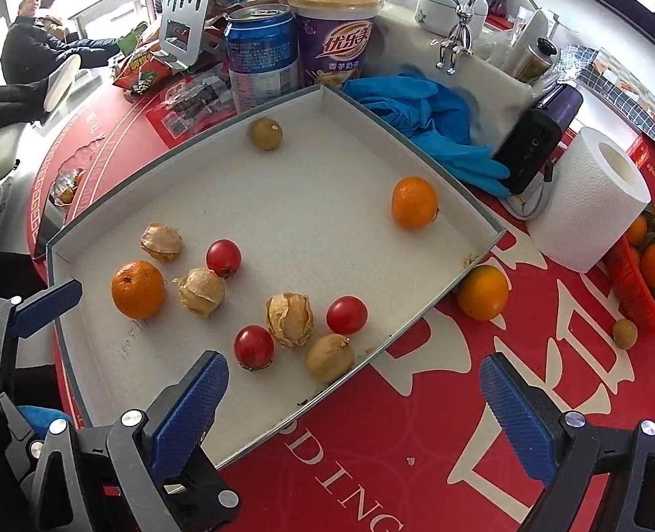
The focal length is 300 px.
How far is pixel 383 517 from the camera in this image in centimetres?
13.0

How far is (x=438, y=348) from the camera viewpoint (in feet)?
0.587

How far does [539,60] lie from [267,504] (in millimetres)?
349

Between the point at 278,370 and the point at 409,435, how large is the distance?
0.284 ft

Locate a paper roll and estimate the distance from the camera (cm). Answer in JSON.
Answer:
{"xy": [587, 200], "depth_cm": 15.3}

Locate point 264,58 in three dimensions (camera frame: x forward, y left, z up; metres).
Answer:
(0.203, 0.055, 0.169)

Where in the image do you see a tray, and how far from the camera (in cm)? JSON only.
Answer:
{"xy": [449, 190], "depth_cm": 20.5}

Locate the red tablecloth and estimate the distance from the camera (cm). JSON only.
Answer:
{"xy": [449, 423], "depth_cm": 15.7}

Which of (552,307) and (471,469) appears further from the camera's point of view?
(552,307)

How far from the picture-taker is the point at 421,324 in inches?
7.34

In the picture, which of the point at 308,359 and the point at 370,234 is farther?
the point at 370,234

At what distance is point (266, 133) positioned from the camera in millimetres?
234

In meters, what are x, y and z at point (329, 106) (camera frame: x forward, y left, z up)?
(0.257, 0.000, 0.148)

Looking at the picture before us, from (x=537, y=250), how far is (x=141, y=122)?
43.7 cm

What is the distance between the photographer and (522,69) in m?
0.161

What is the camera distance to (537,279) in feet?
0.663

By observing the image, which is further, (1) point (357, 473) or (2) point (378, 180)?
(2) point (378, 180)

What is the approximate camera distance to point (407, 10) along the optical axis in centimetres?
22.2

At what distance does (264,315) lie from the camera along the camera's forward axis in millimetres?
185

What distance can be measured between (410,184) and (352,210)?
0.157 feet
